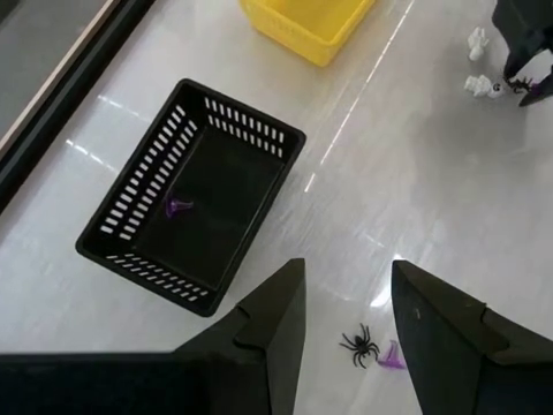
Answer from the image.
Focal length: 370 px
How far apart sideways are the gripper tips and the black basket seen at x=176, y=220, and in what direction? Reply in plain English.
Answer:
In the left-right direction, the black basket is displaced from the claw by 13.1 cm to the left.
Which direction and how far sideways to align the fingertips with the black spider seen at x=361, y=346? Reply in plain English.
Answer:
The off-center distance of the black spider seen at x=361, y=346 from the gripper centerline is 2.6 cm to the right.
In the picture from the camera on the wrist, what's the up/down difference between the black spider seen at x=361, y=346 and the gripper's direction line? Reply in plain English.
Answer:
In the tool frame, the up-or-down offset from the tool line to the black spider seen at x=361, y=346 is 15.4 cm down.
If the gripper moves 10 cm in the direction it points, is it still short of the black basket, or not?
Answer:
yep
How much distance separates the camera from the black spider seen at x=361, y=346? Reply in plain English.
Answer:
The range from the camera to the black spider seen at x=361, y=346 is 30.8 cm.
